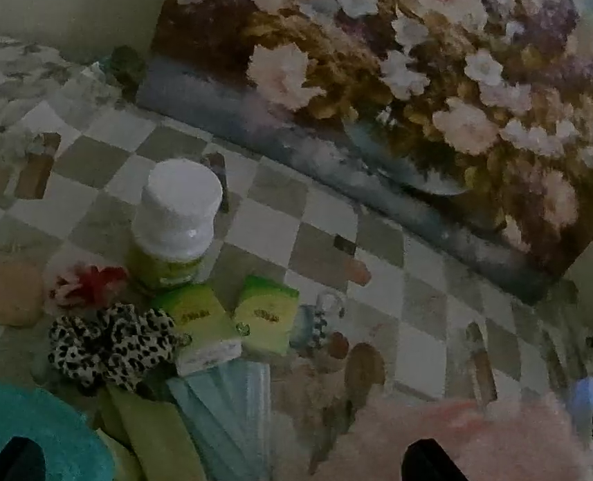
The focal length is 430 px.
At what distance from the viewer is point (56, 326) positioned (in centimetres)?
24.8

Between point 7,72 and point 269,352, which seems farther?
point 7,72

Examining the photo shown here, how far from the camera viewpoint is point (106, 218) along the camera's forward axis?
0.349 meters

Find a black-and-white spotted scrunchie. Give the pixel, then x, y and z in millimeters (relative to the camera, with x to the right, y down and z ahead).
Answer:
[111,347], at (-118, 67, 246)

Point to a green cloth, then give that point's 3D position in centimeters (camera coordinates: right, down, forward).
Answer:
[153, 455], at (-8.0, 12.3, 21.1)

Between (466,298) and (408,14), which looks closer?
(408,14)

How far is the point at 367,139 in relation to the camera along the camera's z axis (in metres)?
0.470

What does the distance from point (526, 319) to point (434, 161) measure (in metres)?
0.252

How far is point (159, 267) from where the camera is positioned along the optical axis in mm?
285

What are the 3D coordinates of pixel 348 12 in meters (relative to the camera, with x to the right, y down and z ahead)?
(0.063, -0.241, 0.400)

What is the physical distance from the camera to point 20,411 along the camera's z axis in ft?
0.499

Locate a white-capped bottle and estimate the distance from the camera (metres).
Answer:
(178, 222), 0.258 metres

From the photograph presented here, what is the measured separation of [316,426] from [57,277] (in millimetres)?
229

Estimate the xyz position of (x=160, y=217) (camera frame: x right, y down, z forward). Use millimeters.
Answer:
(-84, -16, 256)

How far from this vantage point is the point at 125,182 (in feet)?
1.264

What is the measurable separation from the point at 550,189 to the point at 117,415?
1.722 ft

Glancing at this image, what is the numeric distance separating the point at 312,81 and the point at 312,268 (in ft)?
0.670

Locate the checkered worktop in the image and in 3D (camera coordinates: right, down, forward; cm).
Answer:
(293,233), at (-0.3, -0.7, 42.6)

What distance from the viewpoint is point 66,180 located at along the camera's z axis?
14.06 inches

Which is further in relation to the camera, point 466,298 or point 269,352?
point 466,298

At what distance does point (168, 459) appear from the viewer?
0.706 ft
